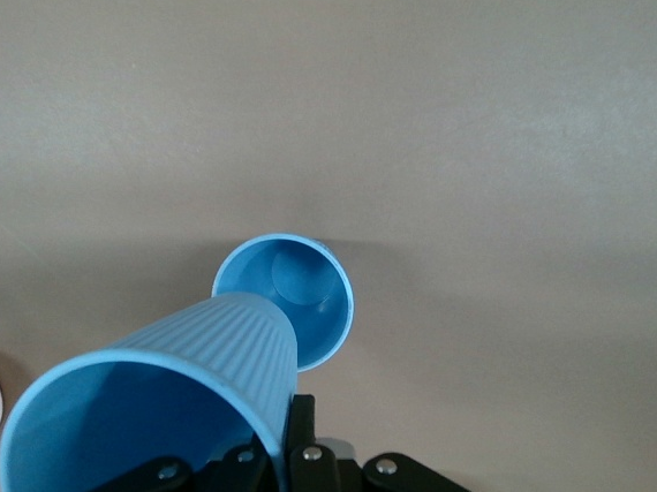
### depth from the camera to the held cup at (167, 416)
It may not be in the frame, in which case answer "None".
19.0 cm

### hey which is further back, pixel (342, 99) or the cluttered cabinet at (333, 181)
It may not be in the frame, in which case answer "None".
None

